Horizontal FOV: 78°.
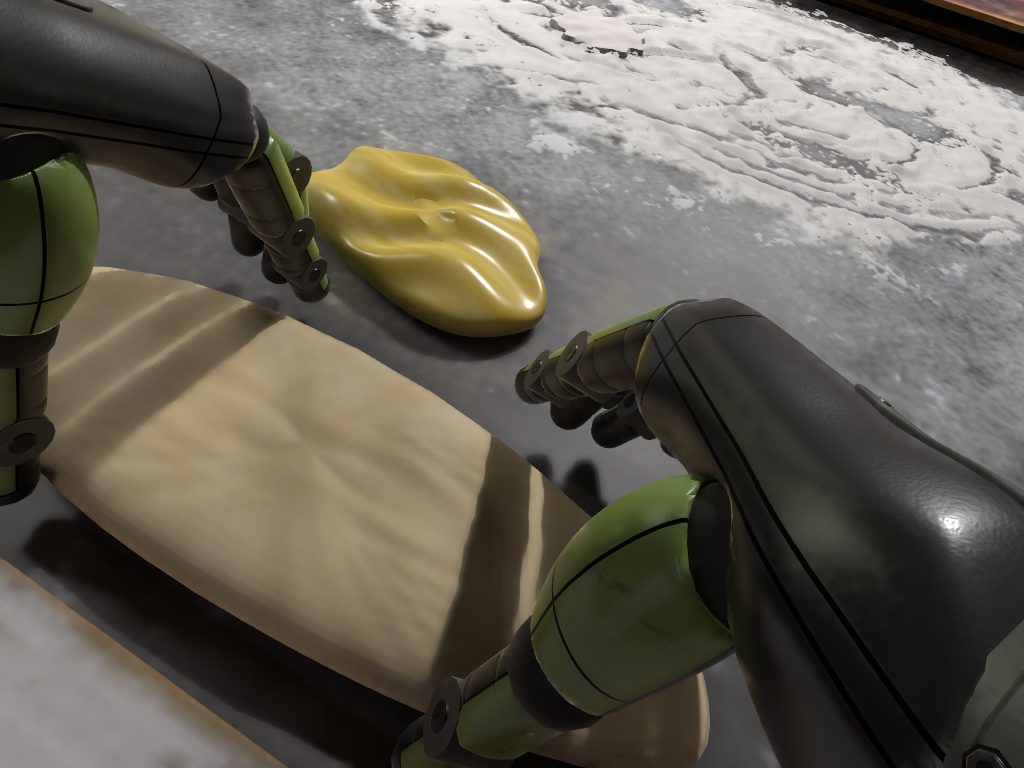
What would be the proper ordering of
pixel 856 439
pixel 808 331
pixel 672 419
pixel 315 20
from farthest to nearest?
pixel 315 20 → pixel 808 331 → pixel 672 419 → pixel 856 439

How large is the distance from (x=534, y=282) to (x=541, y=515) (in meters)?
0.119

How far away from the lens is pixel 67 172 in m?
0.129

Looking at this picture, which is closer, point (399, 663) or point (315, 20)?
point (399, 663)

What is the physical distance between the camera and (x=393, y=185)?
30.5 cm

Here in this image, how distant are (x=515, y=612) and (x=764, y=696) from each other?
103 mm

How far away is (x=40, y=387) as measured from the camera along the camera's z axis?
0.534ft

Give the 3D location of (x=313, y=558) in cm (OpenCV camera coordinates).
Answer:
(-5.5, 4.8, 17.6)

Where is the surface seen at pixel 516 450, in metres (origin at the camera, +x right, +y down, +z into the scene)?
(0.002, 0.025, 0.239)

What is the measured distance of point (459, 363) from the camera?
0.263 meters

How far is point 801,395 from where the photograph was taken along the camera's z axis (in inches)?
3.86

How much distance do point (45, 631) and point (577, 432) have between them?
175 millimetres

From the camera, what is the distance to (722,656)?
0.098 m

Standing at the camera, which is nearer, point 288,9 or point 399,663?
point 399,663

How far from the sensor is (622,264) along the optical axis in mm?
326

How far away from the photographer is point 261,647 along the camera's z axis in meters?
0.180

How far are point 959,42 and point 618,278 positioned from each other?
0.607 m

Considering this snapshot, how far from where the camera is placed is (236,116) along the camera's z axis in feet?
0.525

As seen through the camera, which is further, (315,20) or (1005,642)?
(315,20)

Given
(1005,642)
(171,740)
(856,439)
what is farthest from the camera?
(171,740)

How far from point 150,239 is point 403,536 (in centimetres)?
19.3

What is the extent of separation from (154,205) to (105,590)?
187 millimetres

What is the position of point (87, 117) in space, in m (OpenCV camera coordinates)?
(-0.086, -0.054, 0.128)
